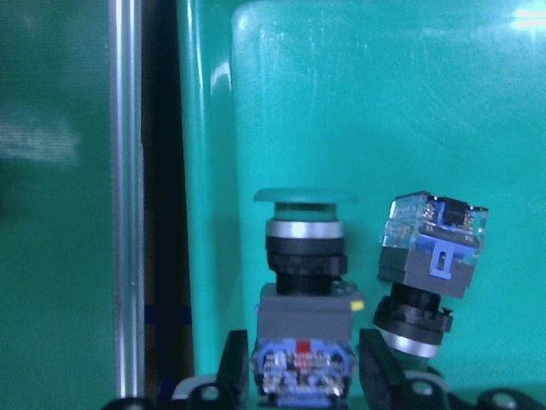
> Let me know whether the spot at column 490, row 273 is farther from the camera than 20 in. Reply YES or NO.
NO.
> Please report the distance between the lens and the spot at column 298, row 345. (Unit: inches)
Roughly 6.1 in.
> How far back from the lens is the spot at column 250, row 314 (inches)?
Roughly 8.2 in.
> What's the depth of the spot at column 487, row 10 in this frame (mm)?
Roughly 196 mm.
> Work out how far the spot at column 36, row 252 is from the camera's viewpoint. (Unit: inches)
Roughly 5.5 in.
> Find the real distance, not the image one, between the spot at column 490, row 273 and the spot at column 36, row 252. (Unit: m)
Roughly 0.204 m.
